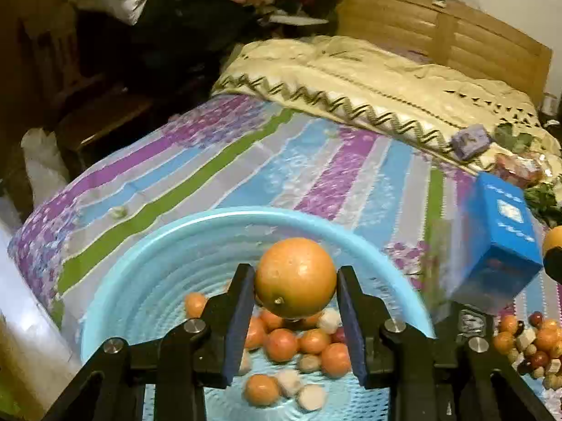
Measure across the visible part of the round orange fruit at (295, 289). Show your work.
Physical size ~ 3.6 cm
Endpoints: (295, 237), (295, 321)
Apparent size = 321 - 237 = 84 px
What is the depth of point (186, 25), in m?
0.929
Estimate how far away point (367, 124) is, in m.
0.797
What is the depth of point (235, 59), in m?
1.031
